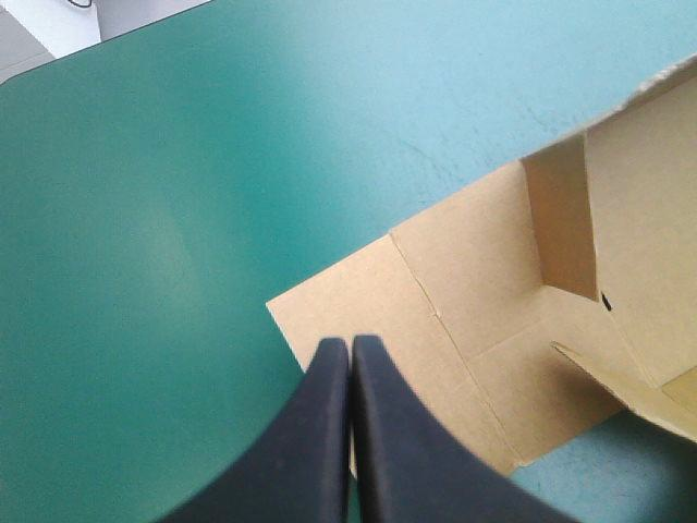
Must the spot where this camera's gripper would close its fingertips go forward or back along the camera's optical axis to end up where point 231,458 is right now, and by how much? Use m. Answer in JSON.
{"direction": "forward", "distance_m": 0.279}

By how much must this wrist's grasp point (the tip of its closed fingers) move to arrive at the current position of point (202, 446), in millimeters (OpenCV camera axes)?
(-108, 127, 287)

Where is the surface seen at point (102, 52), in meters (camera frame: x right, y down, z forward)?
(-0.255, -0.193, 0.575)

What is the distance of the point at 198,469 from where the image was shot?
1.316 feet

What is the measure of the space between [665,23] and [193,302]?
0.459 meters

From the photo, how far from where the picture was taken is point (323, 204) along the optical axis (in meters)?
0.459

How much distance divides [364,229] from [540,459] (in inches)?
8.20

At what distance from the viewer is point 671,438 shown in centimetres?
34.8

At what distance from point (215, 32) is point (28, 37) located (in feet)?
3.306

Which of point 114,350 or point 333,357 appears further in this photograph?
point 114,350

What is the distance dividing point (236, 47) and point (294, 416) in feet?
1.690

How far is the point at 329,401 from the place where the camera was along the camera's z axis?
0.088 m

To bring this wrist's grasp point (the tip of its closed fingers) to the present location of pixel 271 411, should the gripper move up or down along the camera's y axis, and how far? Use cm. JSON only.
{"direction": "down", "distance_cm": 10.1}

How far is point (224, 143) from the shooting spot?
502 millimetres

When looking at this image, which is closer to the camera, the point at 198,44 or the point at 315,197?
the point at 315,197

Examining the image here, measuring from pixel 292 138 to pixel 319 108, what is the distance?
0.126 ft

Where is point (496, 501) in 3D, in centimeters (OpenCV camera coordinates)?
(1.7, 3.0, 6.1)

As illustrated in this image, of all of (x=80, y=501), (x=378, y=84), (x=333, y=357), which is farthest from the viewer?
(x=378, y=84)

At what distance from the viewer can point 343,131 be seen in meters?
0.482

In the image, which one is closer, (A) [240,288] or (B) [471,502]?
(B) [471,502]

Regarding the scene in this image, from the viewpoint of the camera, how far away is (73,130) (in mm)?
543

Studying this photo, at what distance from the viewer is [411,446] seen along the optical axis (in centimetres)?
7.5

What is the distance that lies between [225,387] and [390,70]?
31.1cm

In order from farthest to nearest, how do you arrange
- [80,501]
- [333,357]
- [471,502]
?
[80,501] > [333,357] > [471,502]

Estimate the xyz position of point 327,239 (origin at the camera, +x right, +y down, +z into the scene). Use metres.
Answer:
(-0.014, 0.004, 0.447)

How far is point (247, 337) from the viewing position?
1.410 feet

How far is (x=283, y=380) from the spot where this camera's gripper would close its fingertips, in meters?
0.306
